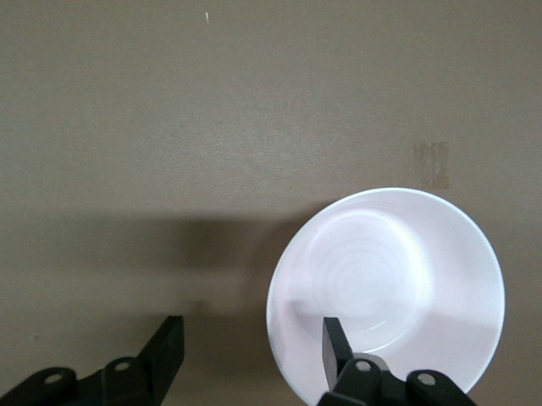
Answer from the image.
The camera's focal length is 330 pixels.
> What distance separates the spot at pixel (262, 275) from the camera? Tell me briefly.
Looks like 7.7 in.
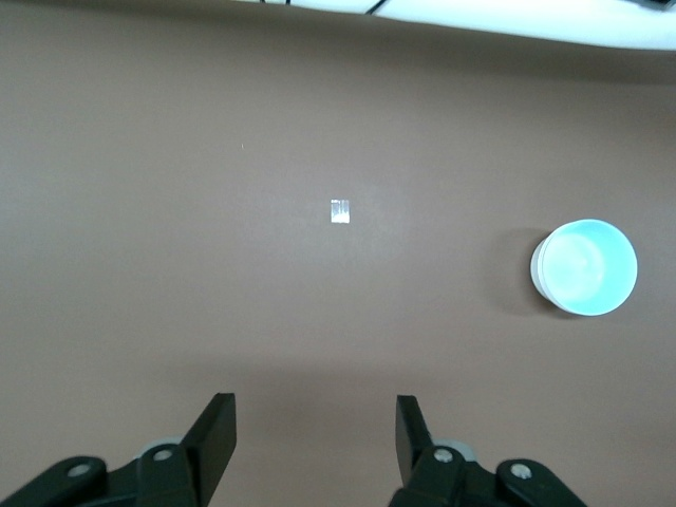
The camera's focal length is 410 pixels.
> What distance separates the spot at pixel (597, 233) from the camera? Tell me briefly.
Looks like 20.5 in.
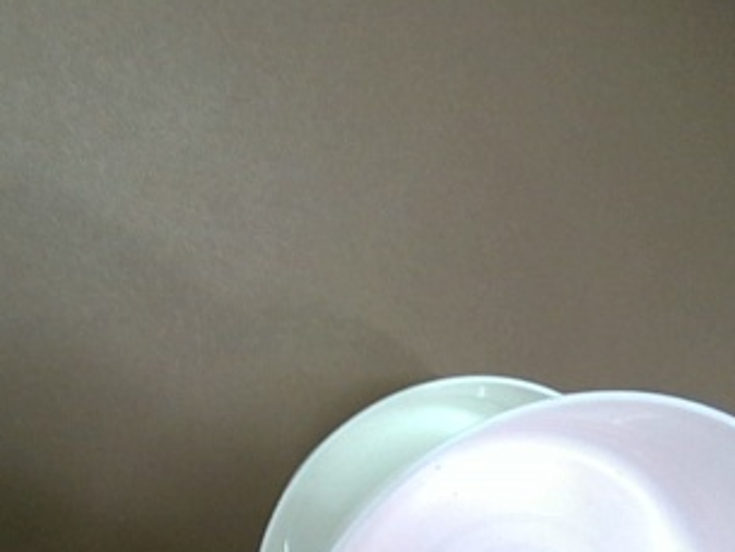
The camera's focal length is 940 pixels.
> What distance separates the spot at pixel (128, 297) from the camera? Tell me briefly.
Looks like 10.3 in.
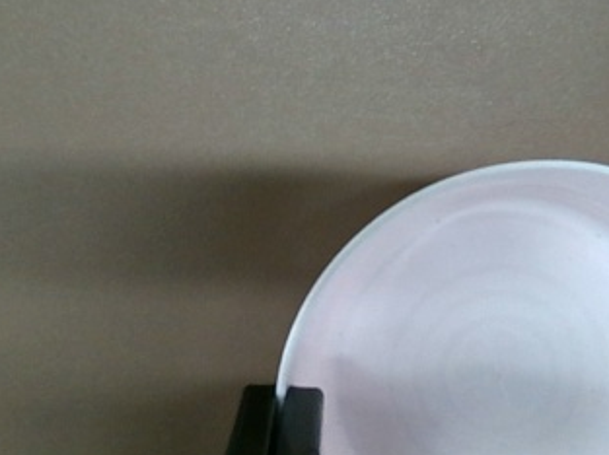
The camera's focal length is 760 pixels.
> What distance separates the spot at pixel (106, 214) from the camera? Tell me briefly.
Looks like 8.0 in.
